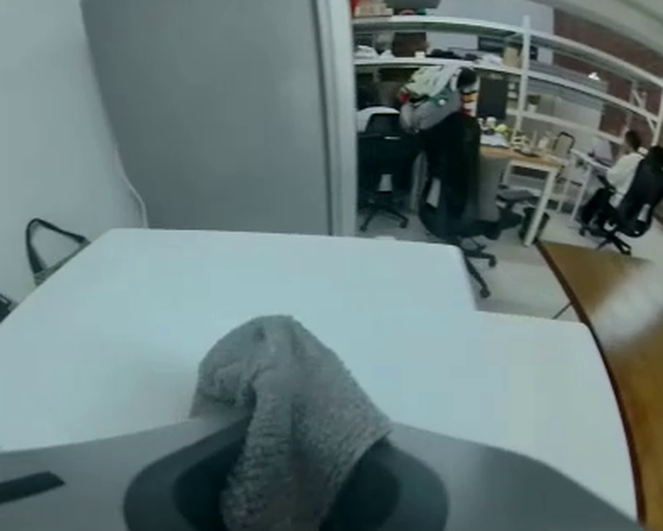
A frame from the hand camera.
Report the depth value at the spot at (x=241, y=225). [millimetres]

610 millimeters

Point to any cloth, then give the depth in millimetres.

(x=281, y=420), 86 millimeters

